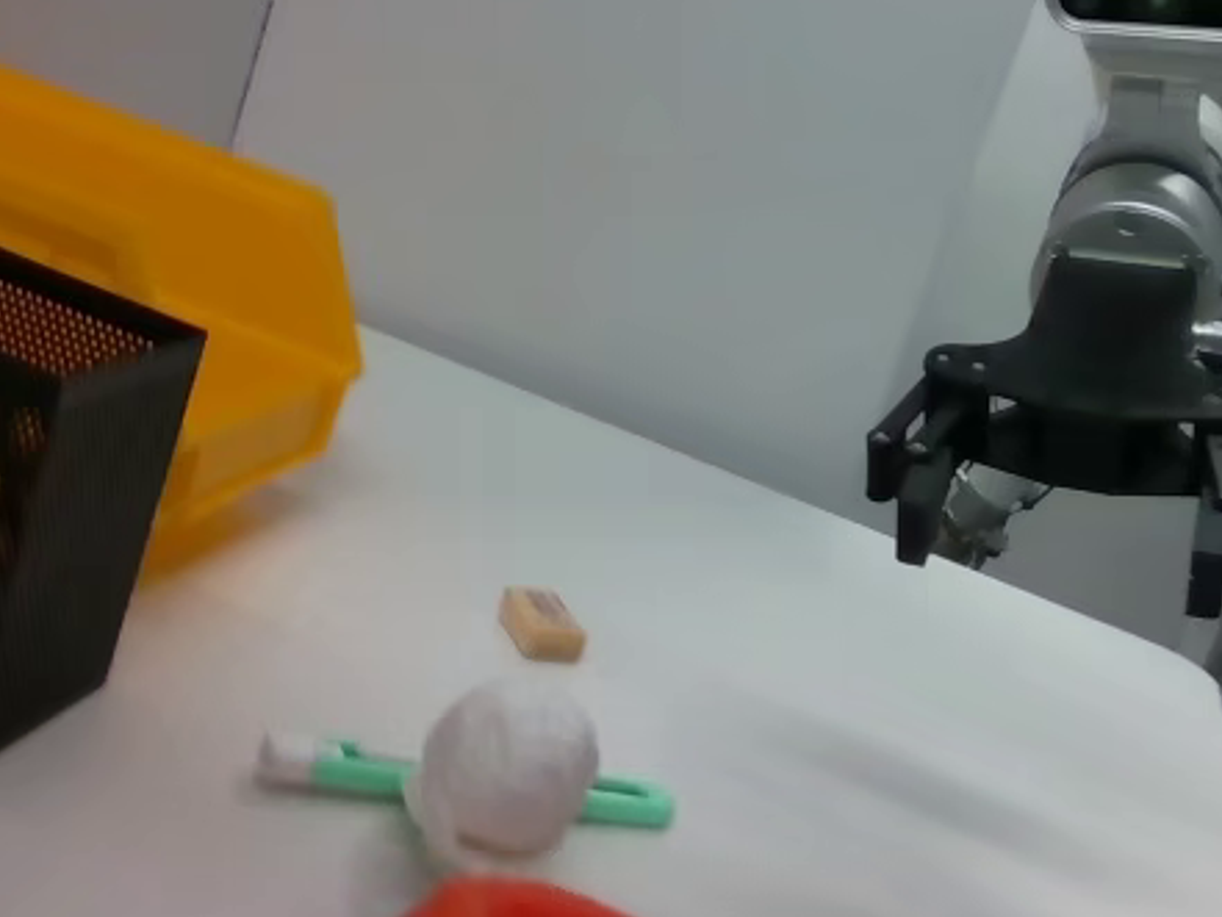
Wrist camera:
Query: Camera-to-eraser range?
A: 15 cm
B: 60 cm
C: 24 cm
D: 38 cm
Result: B
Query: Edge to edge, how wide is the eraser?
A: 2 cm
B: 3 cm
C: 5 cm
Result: B
